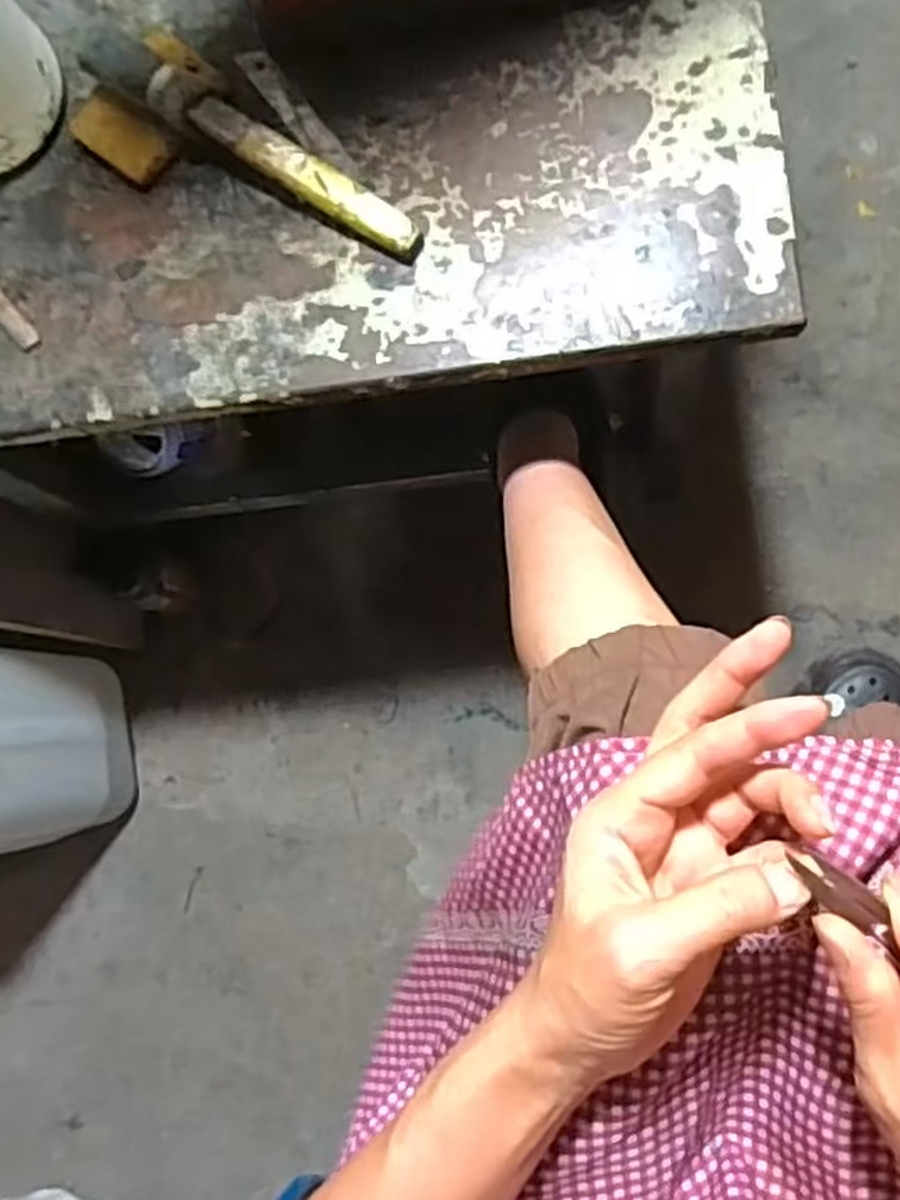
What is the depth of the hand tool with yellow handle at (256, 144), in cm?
44.4
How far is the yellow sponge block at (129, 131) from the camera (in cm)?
46.2
